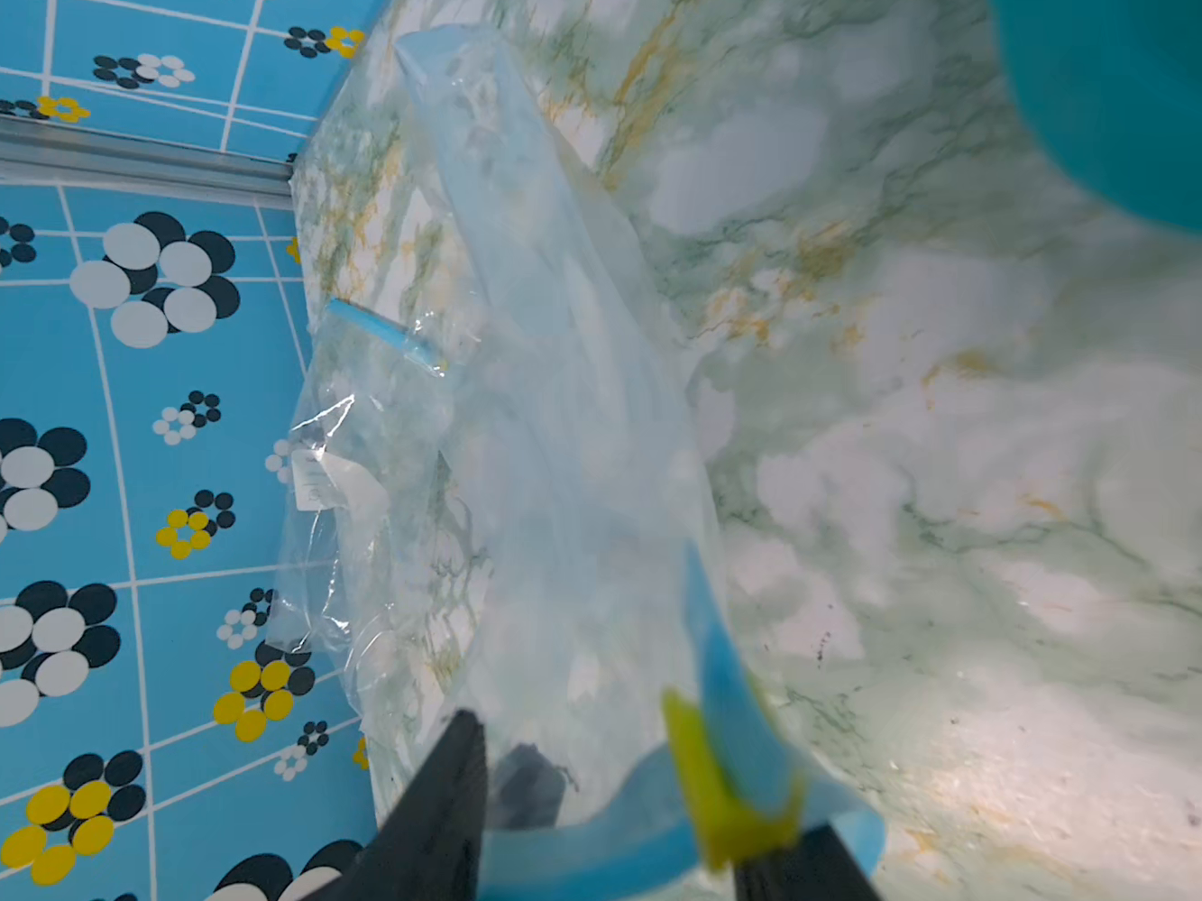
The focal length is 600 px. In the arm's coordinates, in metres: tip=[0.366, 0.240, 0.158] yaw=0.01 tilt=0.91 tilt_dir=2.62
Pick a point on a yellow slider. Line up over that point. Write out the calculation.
Yellow slider: at (718, 793)
Spot straight below the gripper: (938, 555)
Gap right in the picture ≈ 0.025 m (measured parallel to the ground, though from here the point appears left of the landing spot)
Gap up in the picture ≈ 0.008 m (measured parallel to the ground, though from here the point appears below the landing spot)
Picture right, in the arm's axes = (cos(yaw), sin(yaw)) = (cos(0.01), sin(0.01)) = (1.000, 0.010)
Picture up, in the arm's axes = (-sin(yaw), cos(yaw)) = (-0.010, 1.000)
Move = gap right × picture right + gap up × picture up = 0.025 × (1.000, 0.010) + 0.008 × (-0.010, 1.000) = (0.025, 0.008) m
Target = tip + move = (0.366, 0.240) + (0.025, 0.008) = (0.391, 0.248) m
Length of the move = √(0.025² + 0.008²) = 0.026 m
Lined up to begin with (within 0.02 m)? 0.026 ≥ 0.02, so no
